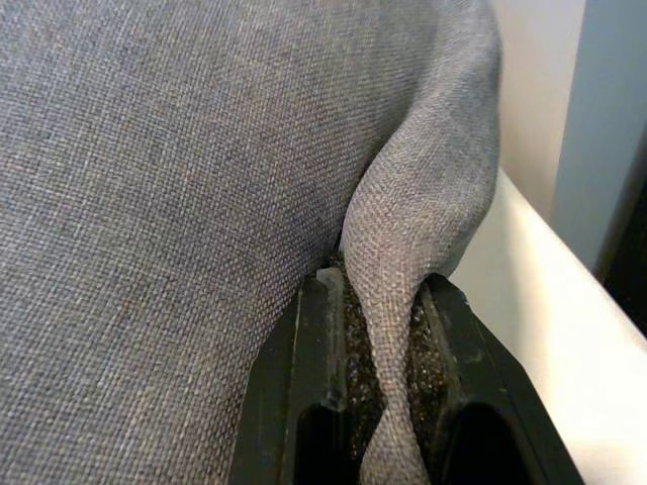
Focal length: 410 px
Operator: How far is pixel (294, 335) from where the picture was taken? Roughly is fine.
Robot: It's about 0.07m away.
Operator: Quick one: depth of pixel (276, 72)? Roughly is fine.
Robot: Its depth is about 0.10m.
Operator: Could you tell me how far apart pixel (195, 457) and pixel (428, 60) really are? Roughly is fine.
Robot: 0.12m
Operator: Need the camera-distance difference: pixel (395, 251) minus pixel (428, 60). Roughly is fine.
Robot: -0.04m.
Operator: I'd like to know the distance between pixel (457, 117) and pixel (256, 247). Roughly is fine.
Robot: It comes to 0.07m.
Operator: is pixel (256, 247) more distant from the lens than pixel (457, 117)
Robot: No
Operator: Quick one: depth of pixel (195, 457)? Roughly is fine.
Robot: It's roughly 0.07m from the lens.
